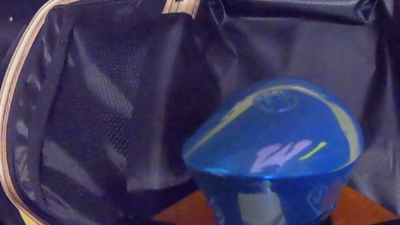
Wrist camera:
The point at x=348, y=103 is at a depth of 17.9 centimeters.
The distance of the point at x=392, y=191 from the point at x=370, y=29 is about 20.7 centimeters.
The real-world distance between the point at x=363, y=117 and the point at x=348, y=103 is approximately 2.1 centimeters.
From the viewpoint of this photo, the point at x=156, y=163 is 14.7 centimeters away.
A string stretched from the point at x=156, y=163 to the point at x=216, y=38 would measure 15.6 centimeters.
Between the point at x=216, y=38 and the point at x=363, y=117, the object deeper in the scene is the point at x=216, y=38.
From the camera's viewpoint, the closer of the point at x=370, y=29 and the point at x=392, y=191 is the point at x=392, y=191.
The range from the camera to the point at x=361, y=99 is 17.6 centimeters.
